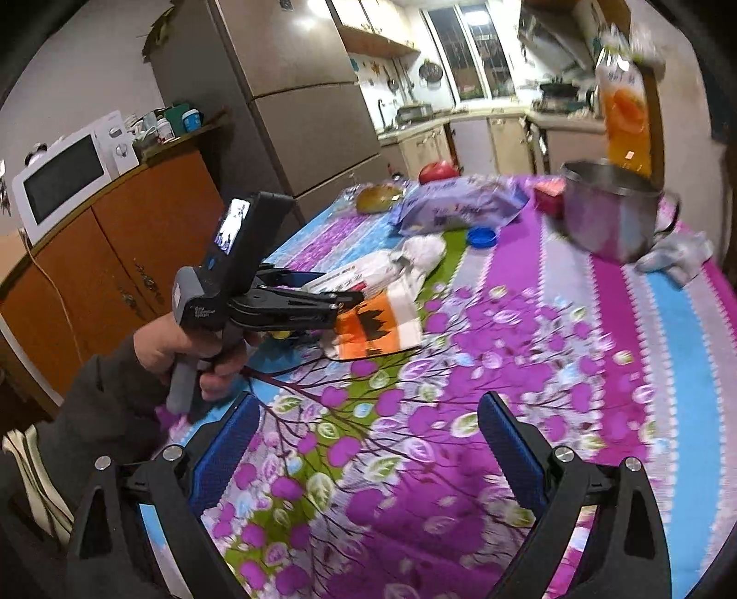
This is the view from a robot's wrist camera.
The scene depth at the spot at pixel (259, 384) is 0.258 meters.
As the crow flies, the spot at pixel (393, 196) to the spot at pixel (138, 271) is 0.703 meters.
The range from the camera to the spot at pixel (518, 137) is 1.997 meters.
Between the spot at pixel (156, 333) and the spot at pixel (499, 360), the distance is 0.271 meters.
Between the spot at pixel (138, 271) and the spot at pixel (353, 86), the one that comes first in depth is the spot at pixel (138, 271).
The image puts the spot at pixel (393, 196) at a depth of 0.492 meters.
